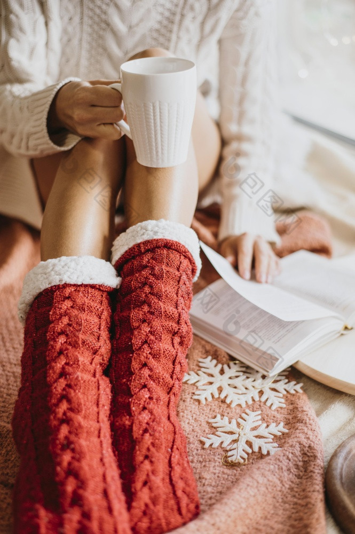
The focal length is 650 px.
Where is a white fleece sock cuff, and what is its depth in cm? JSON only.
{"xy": [64, 276], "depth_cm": 76.7}
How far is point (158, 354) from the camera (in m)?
0.757
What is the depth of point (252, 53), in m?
1.102
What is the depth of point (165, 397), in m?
0.749
